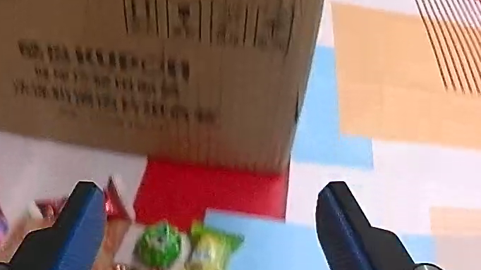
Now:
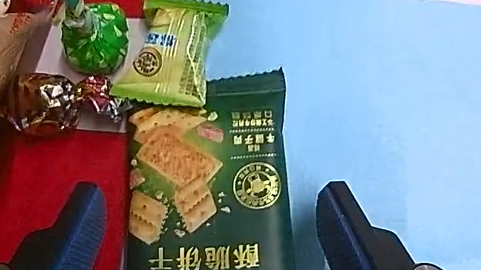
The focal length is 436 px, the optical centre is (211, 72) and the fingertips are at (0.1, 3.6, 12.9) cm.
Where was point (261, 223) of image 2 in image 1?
out of view
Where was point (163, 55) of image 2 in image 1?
[203, 265]
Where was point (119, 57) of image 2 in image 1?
[174, 260]
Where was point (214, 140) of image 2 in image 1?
out of view
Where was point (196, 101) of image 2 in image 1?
out of view
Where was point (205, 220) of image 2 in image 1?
out of view
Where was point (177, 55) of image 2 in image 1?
[212, 266]
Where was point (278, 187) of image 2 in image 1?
out of view
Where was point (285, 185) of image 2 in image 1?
out of view
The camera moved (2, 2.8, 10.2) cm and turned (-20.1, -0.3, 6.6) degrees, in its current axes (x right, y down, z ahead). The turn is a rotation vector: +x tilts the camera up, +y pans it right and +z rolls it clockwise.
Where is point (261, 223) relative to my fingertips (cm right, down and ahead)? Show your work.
Same point in image 1: out of view, so can't triangulate
Depth ≈ 11.4 cm
Right of the camera ≈ 1.4 cm
Down from the camera ≈ 4.1 cm
From the fingertips = (right, down, depth) − fingertips = (1.4, 4.1, 11.4) − (0.1, 3.6, 12.9) = (1.3, 0.5, -1.5) cm
Would the fingertips close on that exact spot? yes
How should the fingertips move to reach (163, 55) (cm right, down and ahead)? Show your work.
Same point in image 1: (203, 265)
Lens distortion: large, but it mostly cancels out here
Corrected for the turn = (203, 265) rotated by (20.1, 0.3, -6.6) degrees = (218, 101)
Disparity in x = 218 − 163 = 55 px
Pixels from centre = 218 − 211 = 7 px
Depth = (focal length × move right − pixels from centre × move ahead) / disparity = (436 × 2 − 7 × 10.2) / 55 = (872 − 71.4) / 55 = 800.6 / 55 = 14.6 cm
Right of the camera = (x − centre x) × depth / focal length = (163 − 211) × 14.6 / 436 = -1.6 cm
Down from the camera = (y − centre y) × depth / focal length = (55 − 72) × 14.6 / 436 = -0.6 cm
From the fingertips = (right, down, depth) − fingertips = (-1.6, -0.6, 14.6) − (0.1, 3.6, 12.9) = (-1.7, -4.2, 1.7) cm
Would the fingertips close on that exact spot? no
